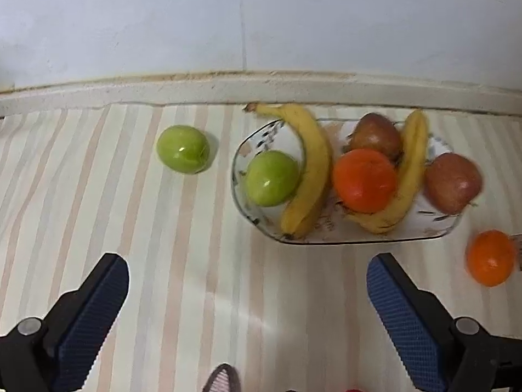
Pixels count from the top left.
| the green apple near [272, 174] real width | 53 mm. |
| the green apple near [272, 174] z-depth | 328 mm. |
